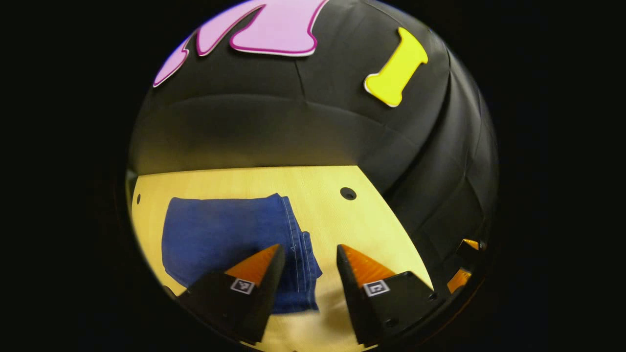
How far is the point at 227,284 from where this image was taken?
0.05 metres

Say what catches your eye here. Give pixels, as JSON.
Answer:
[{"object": "wooden table", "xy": [332, 210]}, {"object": "blue jeans", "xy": [225, 234]}]

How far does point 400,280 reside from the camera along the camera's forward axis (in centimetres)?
5.5
